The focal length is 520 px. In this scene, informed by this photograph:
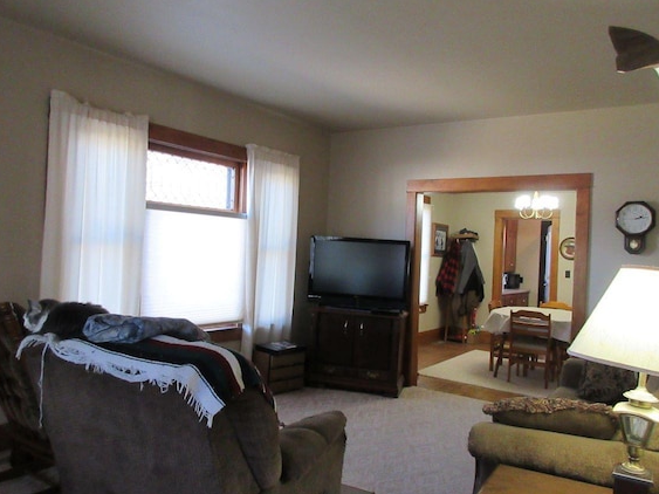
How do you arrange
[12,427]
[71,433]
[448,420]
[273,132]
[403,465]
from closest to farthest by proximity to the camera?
[71,433] < [12,427] < [403,465] < [448,420] < [273,132]

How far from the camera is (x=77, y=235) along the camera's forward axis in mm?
3490

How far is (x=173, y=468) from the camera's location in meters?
1.67

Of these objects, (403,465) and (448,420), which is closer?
(403,465)

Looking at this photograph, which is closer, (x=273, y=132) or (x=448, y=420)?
(x=448, y=420)

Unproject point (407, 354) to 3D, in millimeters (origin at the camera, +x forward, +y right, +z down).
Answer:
(5332, 800, 1093)

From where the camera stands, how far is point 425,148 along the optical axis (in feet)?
17.4

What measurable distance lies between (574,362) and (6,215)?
3.89 meters

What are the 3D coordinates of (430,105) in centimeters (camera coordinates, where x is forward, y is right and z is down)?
(463, 88, -124)

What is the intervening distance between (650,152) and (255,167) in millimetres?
3319

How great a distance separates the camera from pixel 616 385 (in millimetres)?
3210

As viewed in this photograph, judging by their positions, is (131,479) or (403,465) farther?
(403,465)

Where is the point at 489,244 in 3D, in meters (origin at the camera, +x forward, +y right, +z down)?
(8.47, 2.59, -0.05)

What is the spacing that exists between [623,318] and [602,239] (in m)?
3.27

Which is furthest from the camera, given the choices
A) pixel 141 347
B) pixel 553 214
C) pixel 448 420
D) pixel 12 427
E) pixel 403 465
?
pixel 553 214

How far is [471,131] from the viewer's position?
506cm

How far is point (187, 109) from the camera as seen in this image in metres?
4.27

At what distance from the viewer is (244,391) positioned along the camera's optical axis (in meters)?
1.59

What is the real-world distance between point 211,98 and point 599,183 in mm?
3373

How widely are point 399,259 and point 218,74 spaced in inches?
92.1

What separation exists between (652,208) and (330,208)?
3.08 m

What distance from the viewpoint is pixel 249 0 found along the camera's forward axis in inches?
110

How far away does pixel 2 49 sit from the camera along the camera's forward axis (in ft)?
10.4
